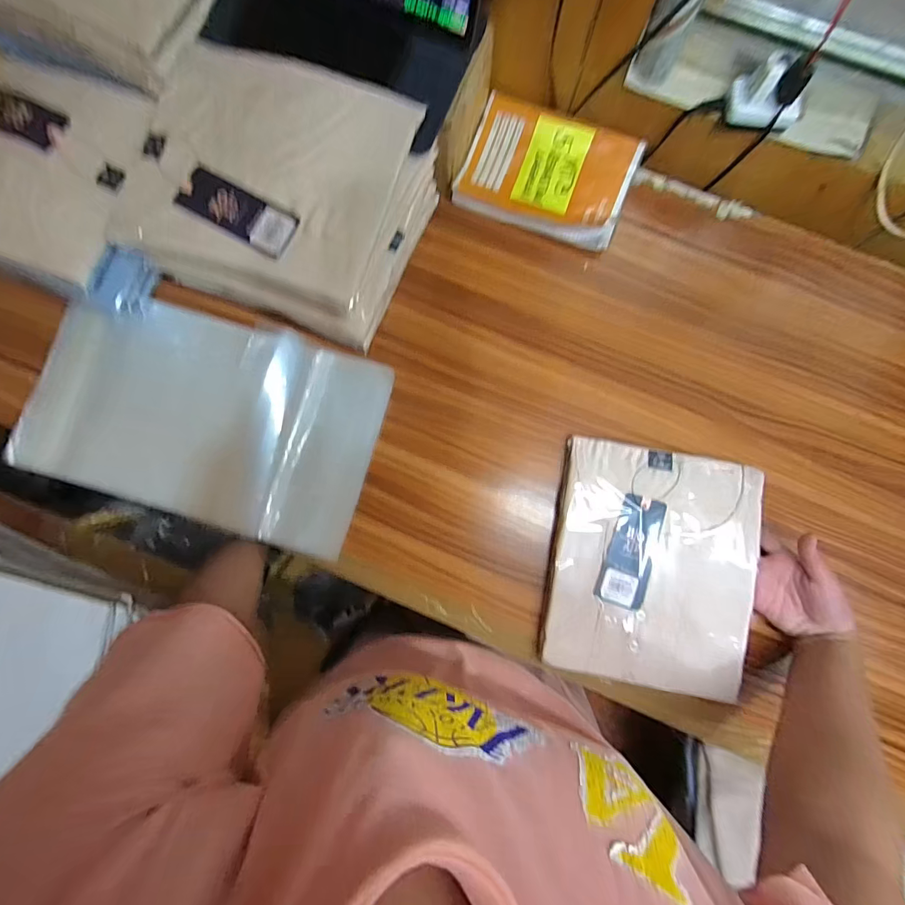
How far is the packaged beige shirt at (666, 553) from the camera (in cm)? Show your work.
Edge pixels: (673, 452), (636, 686)
True size ≈ 26.2 cm
Apparent size = √((673 - 636)² + (686 - 452)²) = 237 px
Focal length ≈ 410 px
Distance from the camera = focal length · true size / apparent size = 410 · 26.2 / 237 = 45.3 cm
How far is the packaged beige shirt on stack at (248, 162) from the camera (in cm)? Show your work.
Edge pixels: (148, 130), (384, 220)
True size ≈ 23.9 cm
Apparent size = √((384 - 148)² + (220 - 130)²) = 253 px
Distance from the camera = focal length · true size / apparent size = 410 · 23.9 / 253 = 38.7 cm
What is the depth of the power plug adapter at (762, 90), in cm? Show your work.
Edge pixels: (776, 51), (776, 132)
True size ≈ 8.2 cm
Apparent size = 132 - 51 = 81 px
Distance from the camera = focal length · true size / apparent size = 410 · 8.2 / 81 = 41.5 cm
